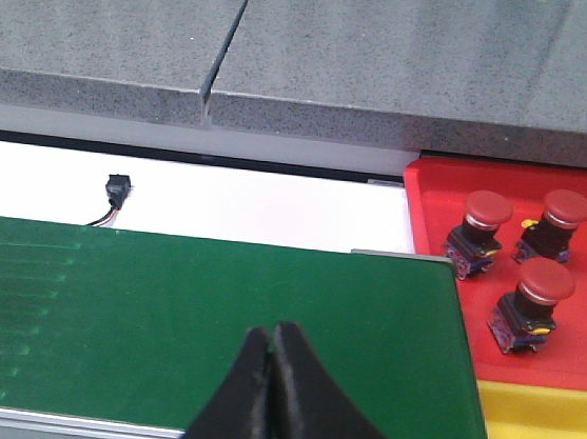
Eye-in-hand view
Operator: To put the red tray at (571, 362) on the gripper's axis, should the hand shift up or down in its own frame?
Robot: down
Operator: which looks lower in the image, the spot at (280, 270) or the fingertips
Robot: the fingertips
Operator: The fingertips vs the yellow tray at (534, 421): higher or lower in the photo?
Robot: higher
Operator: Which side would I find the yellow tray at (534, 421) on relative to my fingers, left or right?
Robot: right
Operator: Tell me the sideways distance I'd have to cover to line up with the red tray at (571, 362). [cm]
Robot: right 23.2 centimetres
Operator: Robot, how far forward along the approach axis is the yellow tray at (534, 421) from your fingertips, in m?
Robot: approximately 0.200 metres
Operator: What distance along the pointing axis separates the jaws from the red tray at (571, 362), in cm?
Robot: approximately 24.9 centimetres
